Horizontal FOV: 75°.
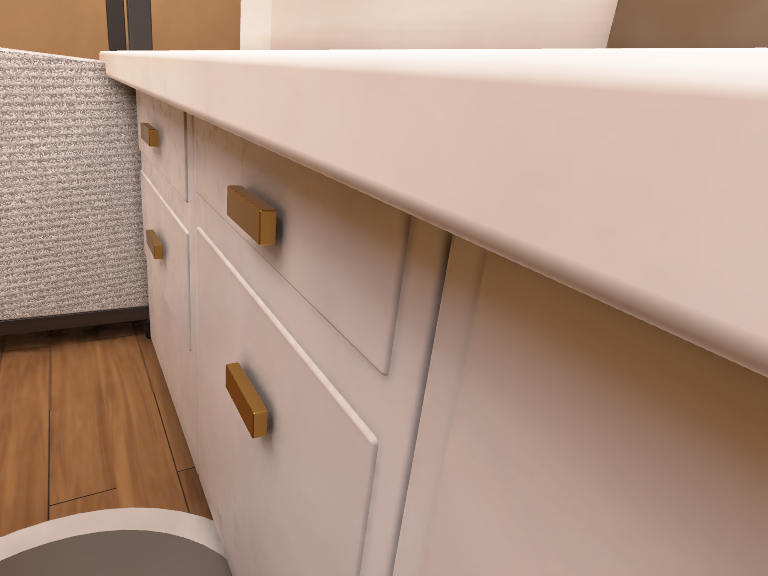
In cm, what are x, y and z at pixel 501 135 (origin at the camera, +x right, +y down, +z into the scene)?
(3.9, -5.0, 16.5)

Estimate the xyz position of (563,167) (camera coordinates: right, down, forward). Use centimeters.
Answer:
(5.2, -3.5, 14.6)

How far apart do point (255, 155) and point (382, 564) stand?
0.466 metres

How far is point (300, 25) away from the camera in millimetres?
555

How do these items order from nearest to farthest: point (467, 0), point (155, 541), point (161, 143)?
1. point (467, 0)
2. point (155, 541)
3. point (161, 143)

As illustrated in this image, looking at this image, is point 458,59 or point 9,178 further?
point 9,178

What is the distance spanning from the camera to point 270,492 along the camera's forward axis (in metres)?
0.685

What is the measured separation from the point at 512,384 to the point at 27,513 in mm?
1210

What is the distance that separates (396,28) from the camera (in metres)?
0.402

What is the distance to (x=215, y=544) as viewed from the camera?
1.039 meters

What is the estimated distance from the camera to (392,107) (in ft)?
0.714

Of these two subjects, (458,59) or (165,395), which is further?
(165,395)

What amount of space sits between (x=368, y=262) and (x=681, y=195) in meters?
0.292

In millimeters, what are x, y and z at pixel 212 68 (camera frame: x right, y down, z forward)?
(-158, -202, 460)

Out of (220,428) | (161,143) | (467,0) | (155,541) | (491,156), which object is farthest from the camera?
(161,143)

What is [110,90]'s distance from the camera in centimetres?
144.7

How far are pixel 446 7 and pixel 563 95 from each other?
0.817ft

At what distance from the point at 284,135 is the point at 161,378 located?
1.445 m

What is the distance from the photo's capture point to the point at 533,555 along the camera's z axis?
27.3 centimetres

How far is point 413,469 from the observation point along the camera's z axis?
0.379 meters

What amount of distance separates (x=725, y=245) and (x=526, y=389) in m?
0.168

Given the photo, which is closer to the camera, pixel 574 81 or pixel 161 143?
pixel 574 81

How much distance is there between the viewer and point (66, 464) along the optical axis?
1.192 metres
